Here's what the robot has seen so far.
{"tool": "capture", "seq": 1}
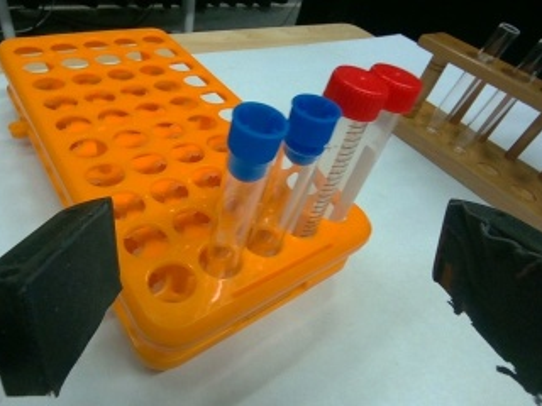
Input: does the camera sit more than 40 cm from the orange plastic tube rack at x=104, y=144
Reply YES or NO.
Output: NO
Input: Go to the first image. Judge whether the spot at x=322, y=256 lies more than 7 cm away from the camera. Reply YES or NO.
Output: YES
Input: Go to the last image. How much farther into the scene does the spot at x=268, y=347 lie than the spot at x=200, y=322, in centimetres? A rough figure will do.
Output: 5 cm
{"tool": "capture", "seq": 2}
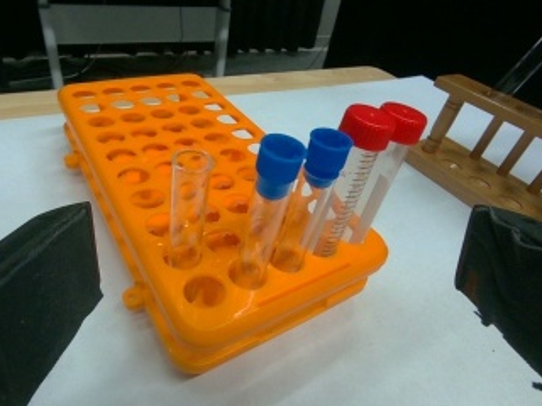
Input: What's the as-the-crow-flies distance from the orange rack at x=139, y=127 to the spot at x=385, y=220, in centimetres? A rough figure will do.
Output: 20 cm
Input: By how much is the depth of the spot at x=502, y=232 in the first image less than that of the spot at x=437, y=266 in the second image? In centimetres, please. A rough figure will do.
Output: 19 cm
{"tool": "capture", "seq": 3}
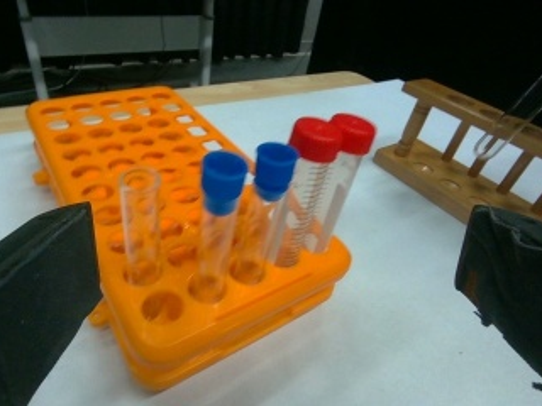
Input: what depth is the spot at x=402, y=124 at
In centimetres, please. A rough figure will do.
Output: 48 cm
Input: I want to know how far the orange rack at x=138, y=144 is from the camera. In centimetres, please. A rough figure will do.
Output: 26 cm
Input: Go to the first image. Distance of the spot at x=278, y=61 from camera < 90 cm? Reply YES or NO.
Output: YES
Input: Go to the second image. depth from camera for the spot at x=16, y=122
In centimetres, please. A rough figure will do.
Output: 31 cm
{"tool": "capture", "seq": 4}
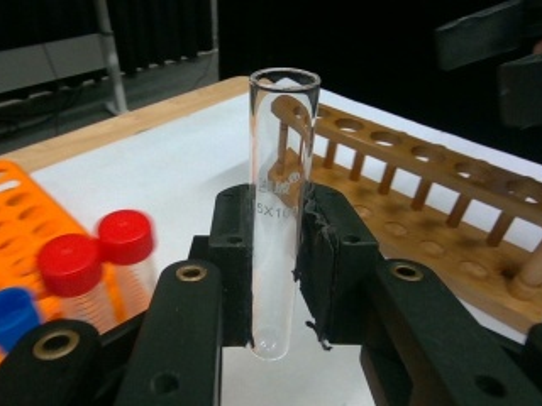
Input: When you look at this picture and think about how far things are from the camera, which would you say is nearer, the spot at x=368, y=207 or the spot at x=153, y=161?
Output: the spot at x=368, y=207
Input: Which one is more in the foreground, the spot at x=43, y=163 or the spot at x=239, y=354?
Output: the spot at x=239, y=354
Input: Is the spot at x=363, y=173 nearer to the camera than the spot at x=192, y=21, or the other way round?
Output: the spot at x=363, y=173
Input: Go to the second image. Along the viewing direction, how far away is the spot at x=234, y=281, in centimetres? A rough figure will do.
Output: 17 cm
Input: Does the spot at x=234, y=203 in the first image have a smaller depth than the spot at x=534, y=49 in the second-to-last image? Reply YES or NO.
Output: YES
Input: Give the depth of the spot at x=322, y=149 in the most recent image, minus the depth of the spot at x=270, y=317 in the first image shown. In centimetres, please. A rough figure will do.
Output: 23 cm
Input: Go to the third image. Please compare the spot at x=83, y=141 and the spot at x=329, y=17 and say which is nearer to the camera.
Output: the spot at x=83, y=141
